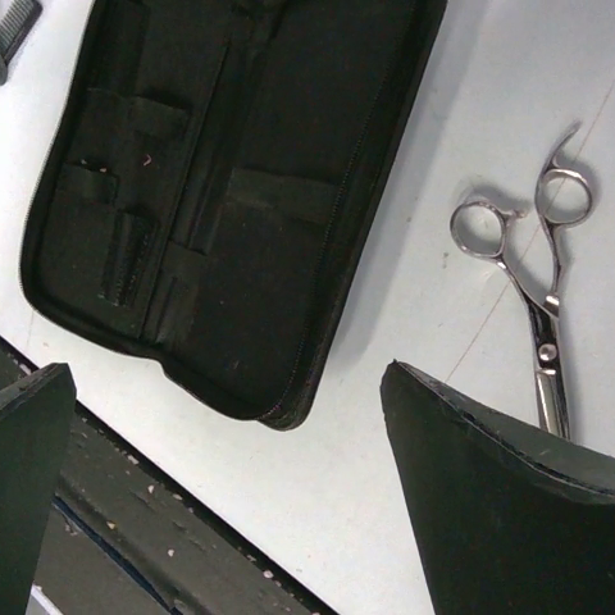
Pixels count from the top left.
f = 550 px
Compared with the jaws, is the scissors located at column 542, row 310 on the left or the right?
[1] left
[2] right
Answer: 2
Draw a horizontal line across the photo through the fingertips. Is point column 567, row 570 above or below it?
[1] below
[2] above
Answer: 1
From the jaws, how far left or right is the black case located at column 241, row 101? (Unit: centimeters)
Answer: 0.7 cm right
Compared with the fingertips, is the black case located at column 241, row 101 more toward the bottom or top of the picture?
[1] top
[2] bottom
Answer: 1
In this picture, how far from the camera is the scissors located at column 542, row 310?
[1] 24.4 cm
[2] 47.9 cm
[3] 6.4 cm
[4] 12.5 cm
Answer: 1
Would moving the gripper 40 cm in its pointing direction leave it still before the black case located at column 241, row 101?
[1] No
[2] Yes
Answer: 1
